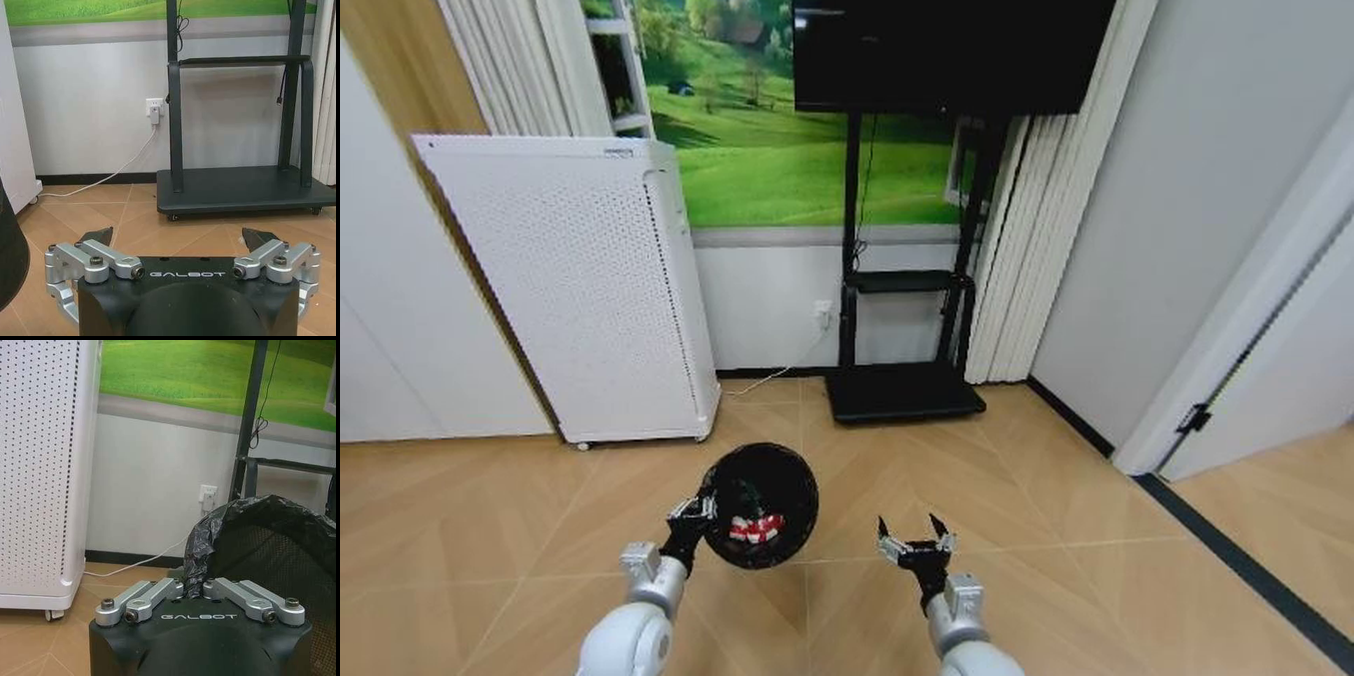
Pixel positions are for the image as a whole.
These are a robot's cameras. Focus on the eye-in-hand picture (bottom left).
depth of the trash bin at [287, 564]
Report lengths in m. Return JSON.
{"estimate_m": 0.27}
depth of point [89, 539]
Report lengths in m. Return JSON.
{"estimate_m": 1.33}
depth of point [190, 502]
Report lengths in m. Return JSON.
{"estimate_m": 1.35}
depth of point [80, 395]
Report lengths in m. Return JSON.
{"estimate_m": 0.73}
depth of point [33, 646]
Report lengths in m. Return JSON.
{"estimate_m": 0.74}
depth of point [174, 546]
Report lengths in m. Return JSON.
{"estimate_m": 1.38}
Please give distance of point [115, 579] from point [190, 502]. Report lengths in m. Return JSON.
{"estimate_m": 0.50}
